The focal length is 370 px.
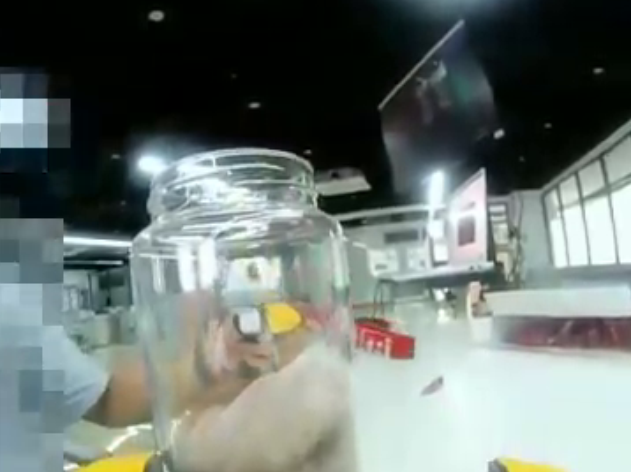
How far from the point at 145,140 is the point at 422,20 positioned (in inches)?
105.48

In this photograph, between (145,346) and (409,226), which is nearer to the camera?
(145,346)

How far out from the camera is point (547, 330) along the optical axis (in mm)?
449

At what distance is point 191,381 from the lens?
9.4 centimetres

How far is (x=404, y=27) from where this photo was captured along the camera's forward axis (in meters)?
2.33

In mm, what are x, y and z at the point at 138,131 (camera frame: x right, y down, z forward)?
(-1655, -1036, 3149)

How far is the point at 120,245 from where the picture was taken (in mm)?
4693

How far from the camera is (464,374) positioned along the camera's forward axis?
39.7 cm

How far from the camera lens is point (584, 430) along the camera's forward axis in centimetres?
19.0

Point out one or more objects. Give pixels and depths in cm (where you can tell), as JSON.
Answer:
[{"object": "box", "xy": [571, 323], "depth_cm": 41.5}, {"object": "clear glass jar", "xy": [251, 413]}]

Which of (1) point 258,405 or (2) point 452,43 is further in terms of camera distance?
(2) point 452,43

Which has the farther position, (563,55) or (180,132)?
(180,132)

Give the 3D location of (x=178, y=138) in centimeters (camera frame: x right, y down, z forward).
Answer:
(-134.2, -100.1, 344.7)

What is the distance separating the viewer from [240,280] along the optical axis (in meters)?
0.10

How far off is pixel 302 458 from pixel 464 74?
38.52 inches

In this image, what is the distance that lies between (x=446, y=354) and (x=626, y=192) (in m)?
4.83

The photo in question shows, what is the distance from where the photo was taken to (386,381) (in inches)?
16.52

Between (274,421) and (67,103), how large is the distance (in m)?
3.34
